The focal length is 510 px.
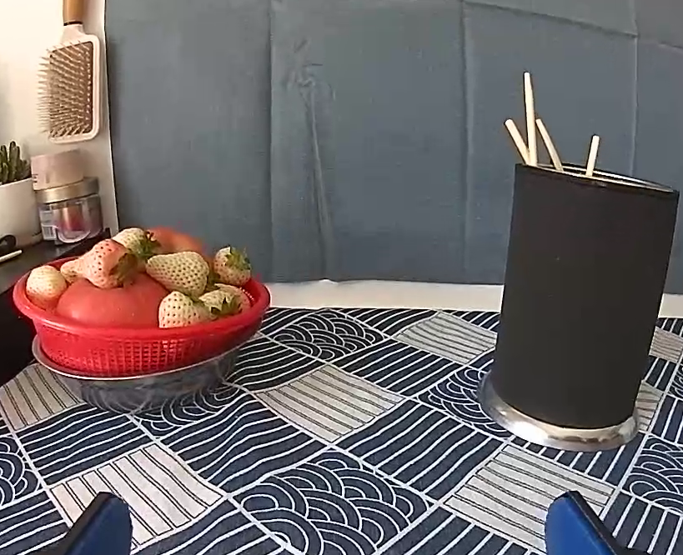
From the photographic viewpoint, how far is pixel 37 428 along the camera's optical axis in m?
0.287

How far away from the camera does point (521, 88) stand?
19.56 inches

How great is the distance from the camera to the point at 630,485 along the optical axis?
242 millimetres

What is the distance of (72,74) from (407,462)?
511mm

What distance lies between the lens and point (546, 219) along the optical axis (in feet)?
0.888

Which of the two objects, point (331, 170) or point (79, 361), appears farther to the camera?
point (331, 170)

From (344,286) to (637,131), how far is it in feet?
1.268

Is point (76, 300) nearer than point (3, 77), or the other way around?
point (76, 300)

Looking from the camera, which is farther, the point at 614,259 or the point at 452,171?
the point at 452,171

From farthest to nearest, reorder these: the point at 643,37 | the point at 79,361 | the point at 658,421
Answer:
1. the point at 643,37
2. the point at 658,421
3. the point at 79,361

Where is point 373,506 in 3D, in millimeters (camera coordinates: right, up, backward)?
(16, -113, -237)

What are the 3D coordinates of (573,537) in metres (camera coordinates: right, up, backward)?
(0.049, -0.052, -0.088)

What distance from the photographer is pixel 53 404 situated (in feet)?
1.037

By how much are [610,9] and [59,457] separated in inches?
25.98

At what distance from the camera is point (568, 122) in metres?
0.505

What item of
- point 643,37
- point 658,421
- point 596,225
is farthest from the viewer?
point 643,37

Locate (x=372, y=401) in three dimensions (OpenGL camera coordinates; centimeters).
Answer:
(2.1, -8.2, -33.5)

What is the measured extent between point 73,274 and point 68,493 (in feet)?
0.458

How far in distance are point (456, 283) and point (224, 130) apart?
0.996 feet

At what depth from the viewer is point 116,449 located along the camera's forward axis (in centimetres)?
27.1

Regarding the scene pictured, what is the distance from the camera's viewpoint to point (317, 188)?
1.763 feet

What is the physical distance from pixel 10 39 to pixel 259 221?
393mm

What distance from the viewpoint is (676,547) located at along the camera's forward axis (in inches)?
7.50
